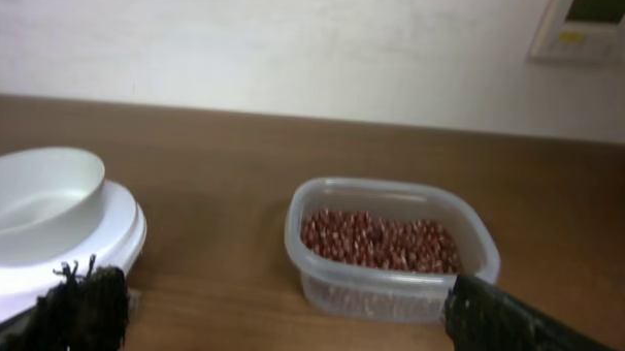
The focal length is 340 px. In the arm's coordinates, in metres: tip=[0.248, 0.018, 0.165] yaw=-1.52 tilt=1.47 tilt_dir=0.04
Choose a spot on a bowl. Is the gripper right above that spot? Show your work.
Bowl: at (34, 187)
Spot straight below the gripper: below the image
Offset right in the image ≈ -0.244 m
Offset up in the image ≈ 0.199 m
Image right, in the arm's axes = (cos(yaw), sin(yaw)) = (cos(-1.52), sin(-1.52)) = (0.051, -0.999)
Image up, in the arm's axes = (-sin(yaw), cos(yaw)) = (0.999, 0.051)
Move = offset right * image right + offset up * image up = -0.244 * (0.051, -0.999) + 0.199 * (0.999, 0.051) = (0.186, 0.254) m
Goal = tip + move = (0.248, 0.018) + (0.186, 0.254) = (0.434, 0.272) m
Length of the move = sqrt(0.186^2 + 0.254^2) = 0.315 m
Lined up (within 0.02 m)? 0.315 >= 0.02, so no
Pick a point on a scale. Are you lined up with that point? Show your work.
Scale: at (4, 288)
Spot straight below the gripper: below the image
Offset right in the image ≈ -0.209 m
Offset up in the image ≈ 0.101 m
Image right, in the arm's axes = (cos(yaw), sin(yaw)) = (cos(-1.52), sin(-1.52)) = (0.051, -0.999)
Image up, in the arm's axes = (-sin(yaw), cos(yaw)) = (0.999, 0.051)
Move = offset right * image right + offset up * image up = -0.209 * (0.051, -0.999) + 0.101 * (0.999, 0.051) = (0.090, 0.214) m
Goal = tip + move = (0.248, 0.018) + (0.090, 0.214) = (0.338, 0.232) m
Length of the move = sqrt(0.090^2 + 0.214^2) = 0.232 m
Lined up (within 0.02 m)? 0.232 >= 0.02, so no
